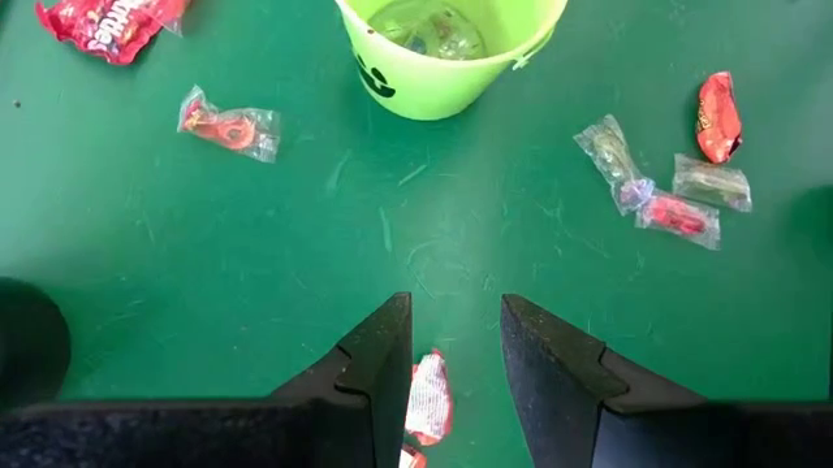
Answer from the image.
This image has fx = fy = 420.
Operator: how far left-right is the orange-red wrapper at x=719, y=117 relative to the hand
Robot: right: 9.7 inches
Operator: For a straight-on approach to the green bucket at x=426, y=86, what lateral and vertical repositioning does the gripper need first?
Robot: left: 0.3 inches, up: 2.2 inches
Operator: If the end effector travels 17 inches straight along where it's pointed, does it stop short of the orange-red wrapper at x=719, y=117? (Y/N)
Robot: N
